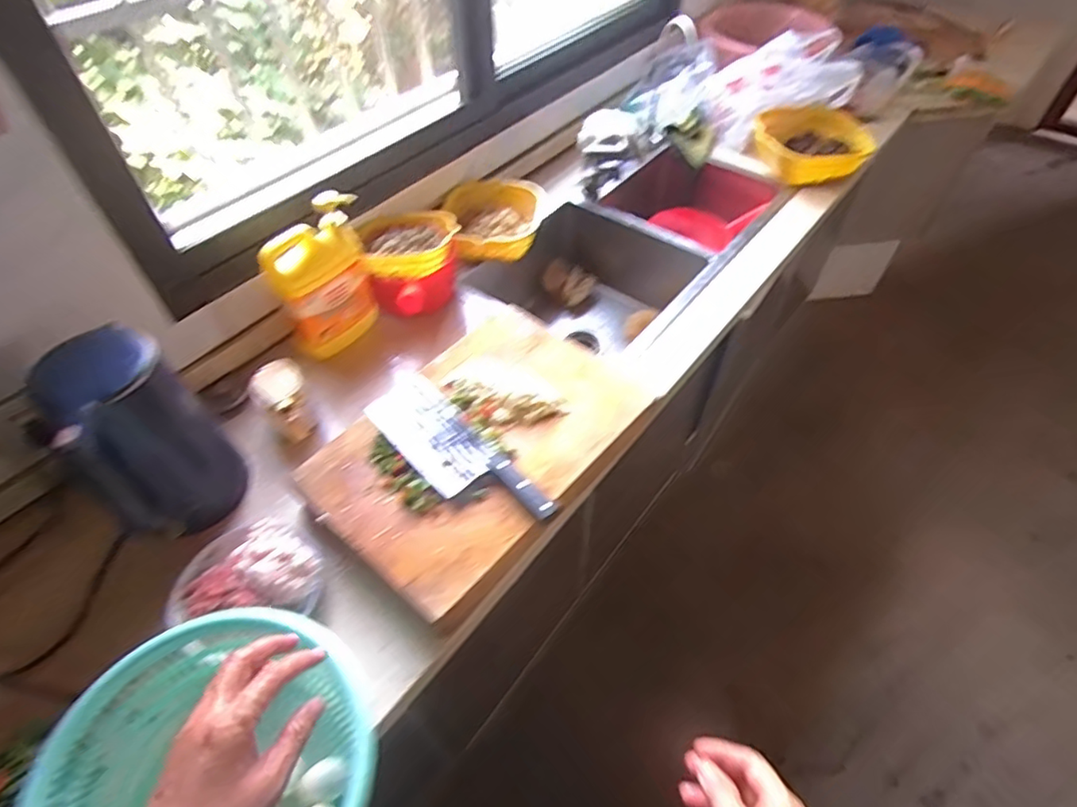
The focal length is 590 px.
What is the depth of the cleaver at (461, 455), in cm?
79.7
